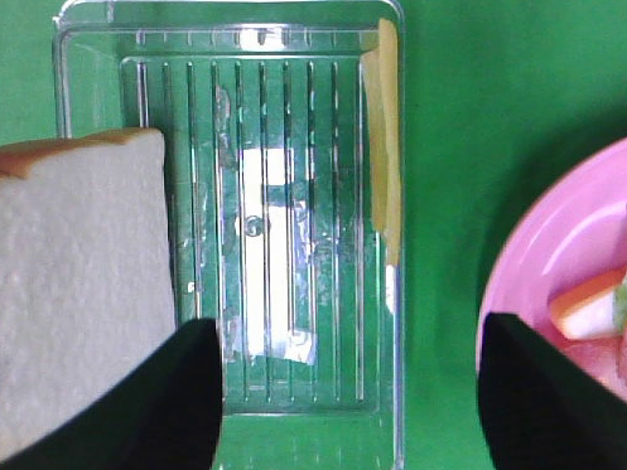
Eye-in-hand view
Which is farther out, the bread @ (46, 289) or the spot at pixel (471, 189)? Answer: The spot at pixel (471, 189).
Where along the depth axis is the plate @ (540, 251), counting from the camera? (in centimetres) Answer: 27.5 cm.
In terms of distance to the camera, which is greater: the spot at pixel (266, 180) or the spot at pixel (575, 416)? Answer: The spot at pixel (266, 180).
